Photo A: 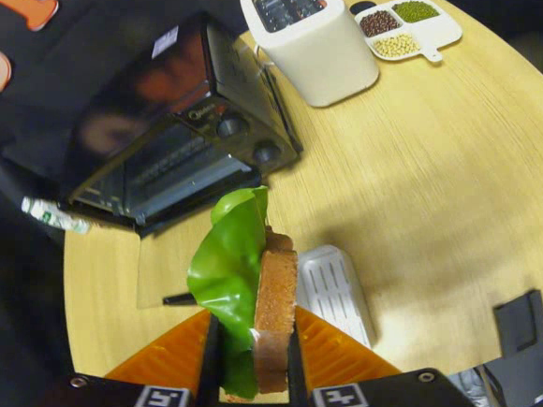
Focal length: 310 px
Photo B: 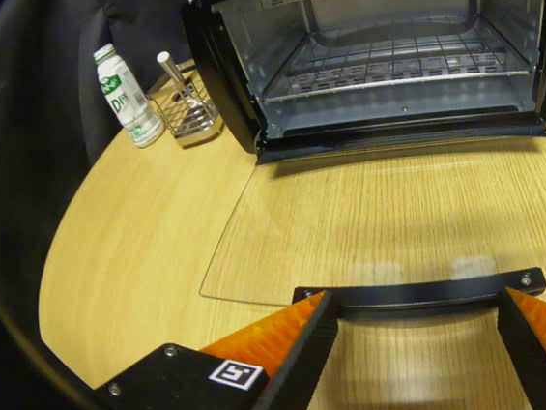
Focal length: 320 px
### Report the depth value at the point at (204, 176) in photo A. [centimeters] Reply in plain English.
Depth: 45.6 centimetres.

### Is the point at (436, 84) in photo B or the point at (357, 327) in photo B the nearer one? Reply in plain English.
The point at (357, 327) in photo B, it seems.

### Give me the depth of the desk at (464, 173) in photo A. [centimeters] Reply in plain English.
Somewhere near 30.7 centimetres.

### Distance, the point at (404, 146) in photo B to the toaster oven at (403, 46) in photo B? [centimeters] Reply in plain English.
~17.9 centimetres

